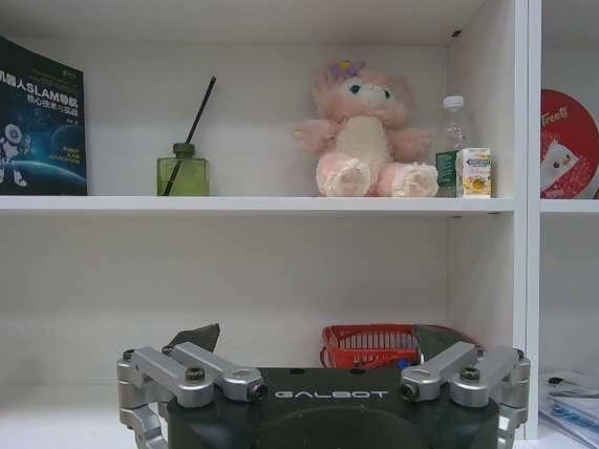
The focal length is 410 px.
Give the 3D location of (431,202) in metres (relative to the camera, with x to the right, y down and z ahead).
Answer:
(0.184, -0.030, 0.575)

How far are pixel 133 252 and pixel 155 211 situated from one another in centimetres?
28.3

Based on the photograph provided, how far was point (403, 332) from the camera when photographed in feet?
2.622

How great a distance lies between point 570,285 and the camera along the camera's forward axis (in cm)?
82.6

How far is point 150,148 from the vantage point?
795 millimetres

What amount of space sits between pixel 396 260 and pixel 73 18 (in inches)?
28.66

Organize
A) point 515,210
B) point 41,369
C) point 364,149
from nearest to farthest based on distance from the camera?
point 515,210
point 364,149
point 41,369

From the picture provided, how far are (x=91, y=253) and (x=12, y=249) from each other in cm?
15.4

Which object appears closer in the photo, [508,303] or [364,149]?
[508,303]

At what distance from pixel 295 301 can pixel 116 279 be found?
34.9 cm

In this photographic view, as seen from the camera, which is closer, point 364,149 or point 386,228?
point 364,149

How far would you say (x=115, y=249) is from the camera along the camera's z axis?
2.590 feet

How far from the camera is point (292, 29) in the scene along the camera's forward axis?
0.752 metres

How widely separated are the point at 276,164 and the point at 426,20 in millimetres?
368

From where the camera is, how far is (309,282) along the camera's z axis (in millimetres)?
803

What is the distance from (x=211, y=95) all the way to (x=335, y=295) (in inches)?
18.02

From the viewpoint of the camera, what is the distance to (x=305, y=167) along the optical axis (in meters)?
0.807

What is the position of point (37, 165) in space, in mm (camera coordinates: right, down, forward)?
(-438, -99, 680)

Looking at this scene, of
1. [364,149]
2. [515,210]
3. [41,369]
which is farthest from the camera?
[41,369]

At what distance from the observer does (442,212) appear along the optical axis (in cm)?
61.0

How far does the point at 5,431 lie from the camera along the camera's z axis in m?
0.592

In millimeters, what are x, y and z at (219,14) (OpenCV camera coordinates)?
(-135, -355, 700)

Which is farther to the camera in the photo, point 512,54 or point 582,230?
point 582,230
